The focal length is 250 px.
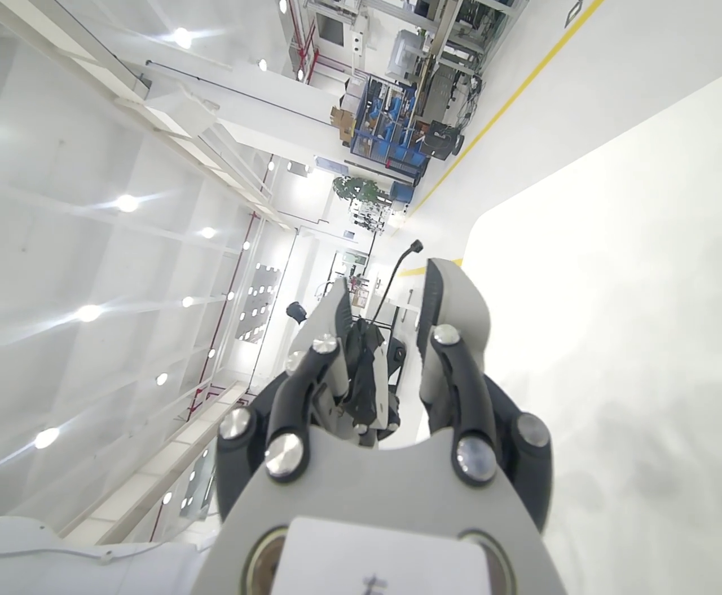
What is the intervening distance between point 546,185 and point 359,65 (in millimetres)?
6748

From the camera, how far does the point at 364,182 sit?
5.472m

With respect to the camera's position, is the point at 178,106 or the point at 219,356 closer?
the point at 178,106

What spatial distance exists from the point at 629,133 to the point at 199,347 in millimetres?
7846

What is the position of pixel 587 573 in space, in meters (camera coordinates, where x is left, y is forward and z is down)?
(-0.159, 0.192, 0.229)

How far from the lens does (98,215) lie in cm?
378.1

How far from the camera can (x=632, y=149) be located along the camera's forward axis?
27.2 centimetres

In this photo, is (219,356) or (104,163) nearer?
(104,163)

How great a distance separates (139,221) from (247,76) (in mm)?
3195

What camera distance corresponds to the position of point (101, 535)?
4.093 meters

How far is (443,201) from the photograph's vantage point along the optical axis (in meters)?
3.282

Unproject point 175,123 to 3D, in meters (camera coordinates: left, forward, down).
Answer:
(3.258, 3.959, -2.437)

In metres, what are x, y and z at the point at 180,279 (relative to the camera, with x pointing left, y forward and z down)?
(4.320, 5.355, 0.029)

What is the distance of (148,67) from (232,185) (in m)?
2.333

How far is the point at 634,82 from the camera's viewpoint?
3.553 feet

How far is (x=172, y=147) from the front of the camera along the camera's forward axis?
4.629 m

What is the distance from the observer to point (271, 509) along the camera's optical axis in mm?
52

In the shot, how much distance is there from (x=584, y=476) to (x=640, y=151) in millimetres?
320

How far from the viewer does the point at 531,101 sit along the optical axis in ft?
6.175

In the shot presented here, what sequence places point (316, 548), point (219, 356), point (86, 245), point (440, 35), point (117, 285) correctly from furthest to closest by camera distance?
point (219, 356), point (117, 285), point (86, 245), point (440, 35), point (316, 548)

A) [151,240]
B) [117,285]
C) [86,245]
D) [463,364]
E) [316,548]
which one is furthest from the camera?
[151,240]

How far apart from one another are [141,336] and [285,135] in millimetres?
4645

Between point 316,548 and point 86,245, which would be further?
point 86,245
